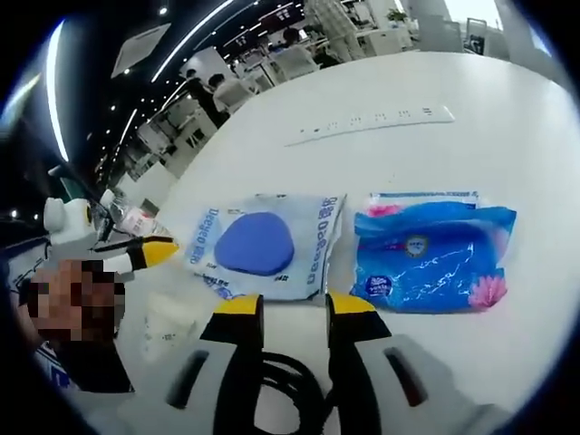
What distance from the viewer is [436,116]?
201 mm

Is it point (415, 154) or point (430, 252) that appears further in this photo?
point (415, 154)

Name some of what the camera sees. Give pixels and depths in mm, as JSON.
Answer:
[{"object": "blue tissue pack", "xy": [430, 258], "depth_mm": 107}, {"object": "white power strip", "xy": [372, 124], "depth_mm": 254}]

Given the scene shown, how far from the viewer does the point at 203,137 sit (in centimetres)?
421.8

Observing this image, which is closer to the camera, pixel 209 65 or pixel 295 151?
pixel 295 151

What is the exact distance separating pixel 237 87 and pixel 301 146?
265.7 cm

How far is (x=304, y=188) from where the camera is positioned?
9.44 inches

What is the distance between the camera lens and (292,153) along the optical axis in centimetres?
30.3

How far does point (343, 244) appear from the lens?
169 mm

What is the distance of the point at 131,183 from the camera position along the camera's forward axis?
2021 mm

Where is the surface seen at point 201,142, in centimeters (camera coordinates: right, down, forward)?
(-226.6, -178.1, 410.5)

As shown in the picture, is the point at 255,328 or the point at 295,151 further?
the point at 295,151

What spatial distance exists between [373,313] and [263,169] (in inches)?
11.06

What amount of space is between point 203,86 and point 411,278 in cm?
375.6

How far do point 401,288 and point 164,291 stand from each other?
1.125 feet

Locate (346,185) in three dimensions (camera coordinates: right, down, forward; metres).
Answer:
(0.060, -0.033, 0.209)

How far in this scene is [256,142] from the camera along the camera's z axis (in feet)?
1.330

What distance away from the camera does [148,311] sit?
15.0 cm
